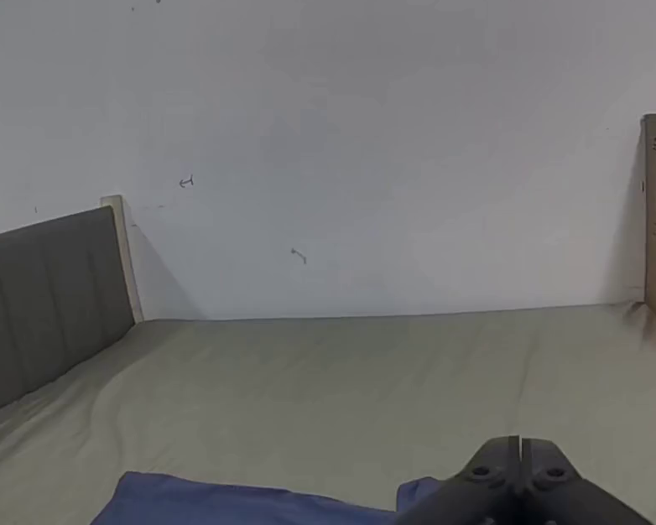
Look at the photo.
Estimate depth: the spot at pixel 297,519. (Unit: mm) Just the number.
547

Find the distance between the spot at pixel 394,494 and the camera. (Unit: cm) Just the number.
57.6

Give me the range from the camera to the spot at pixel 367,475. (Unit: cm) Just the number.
62.7

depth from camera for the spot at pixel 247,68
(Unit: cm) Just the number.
126.4

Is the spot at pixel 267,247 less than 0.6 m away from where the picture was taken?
no

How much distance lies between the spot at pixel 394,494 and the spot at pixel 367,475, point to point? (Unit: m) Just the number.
0.059

